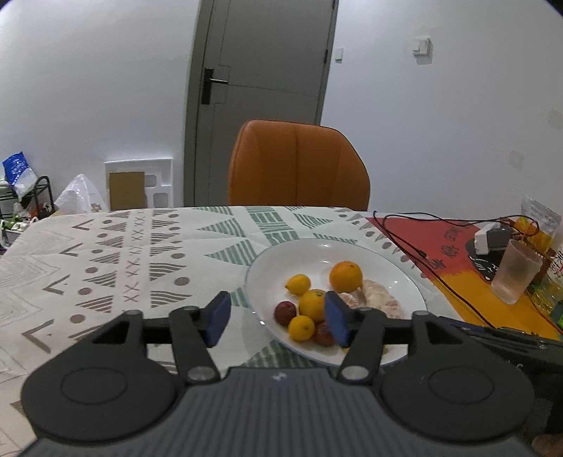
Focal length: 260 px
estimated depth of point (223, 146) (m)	1.58
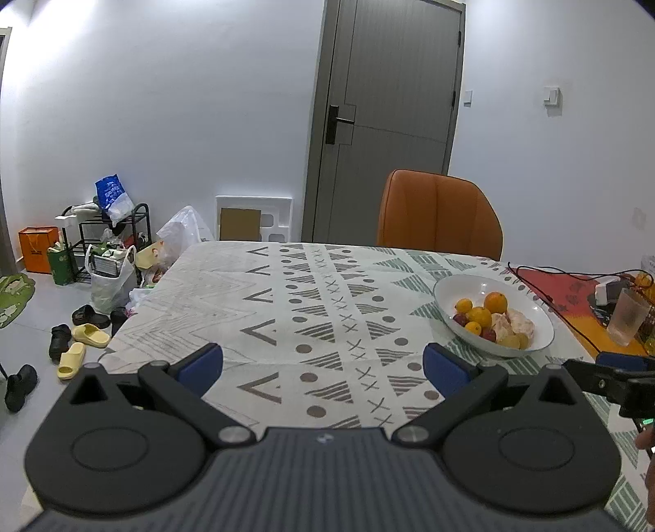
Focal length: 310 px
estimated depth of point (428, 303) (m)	0.46
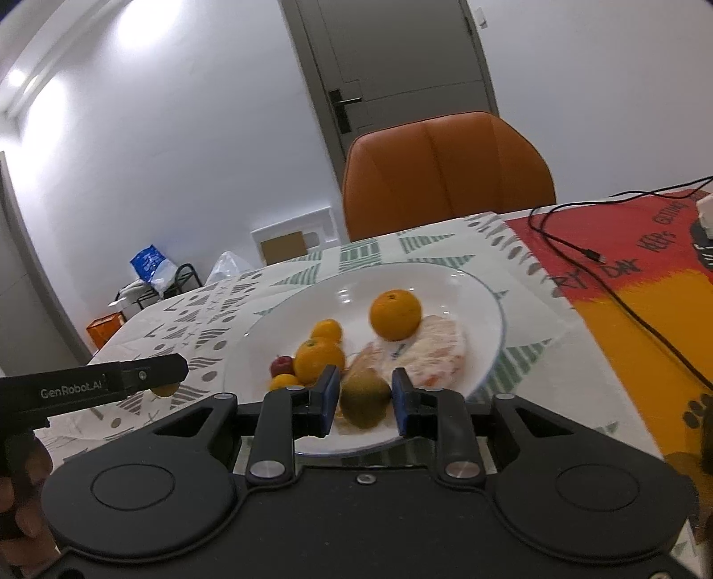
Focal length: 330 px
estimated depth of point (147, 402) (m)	0.28
